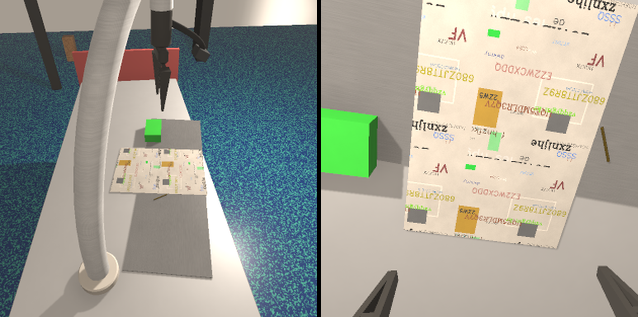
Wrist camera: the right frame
Prompt: how much do we translate the arm in the plane at right angles to the fingers to target the sheet of paper
Report lengths in millimetres. Positive means right and up.
Response: (+30, +31)

Prompt: how far in front of the tool tip is the driver bit, along the approach
Report lengths in millimetres.
Response: 232

Prompt: Left or right of the claw is the driver bit?
Response: right

Prompt: would 100 mm of forward travel leave the gripper short of the sheet of paper
Yes or no?
Response: Yes

